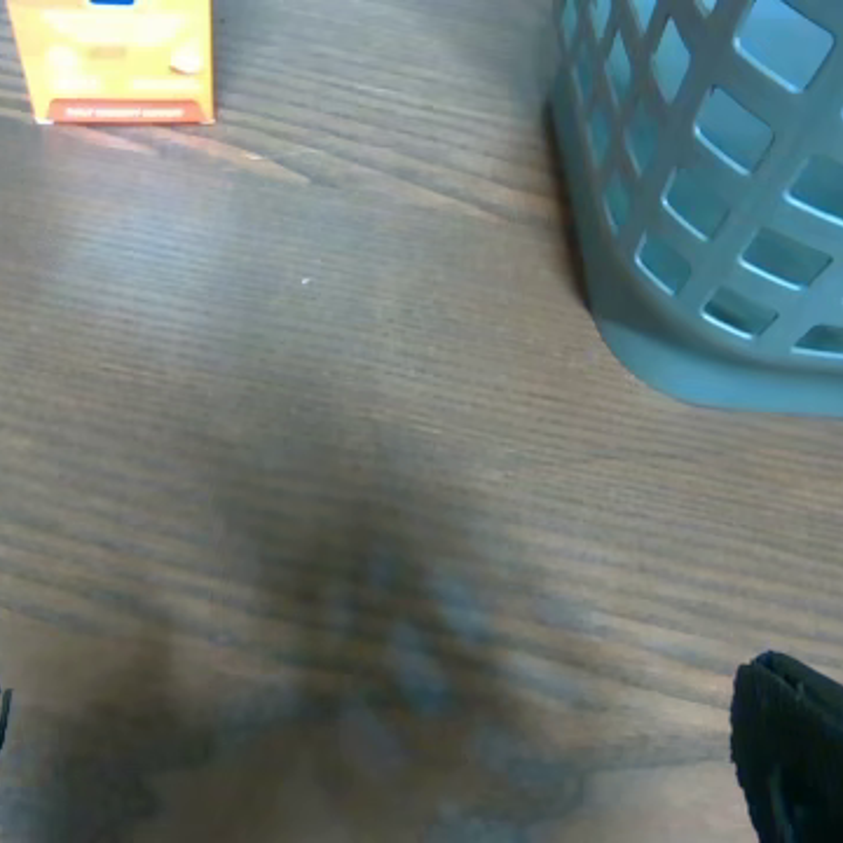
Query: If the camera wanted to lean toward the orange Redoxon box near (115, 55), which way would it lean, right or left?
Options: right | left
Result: left
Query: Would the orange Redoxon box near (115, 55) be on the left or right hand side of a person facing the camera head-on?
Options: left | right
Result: right
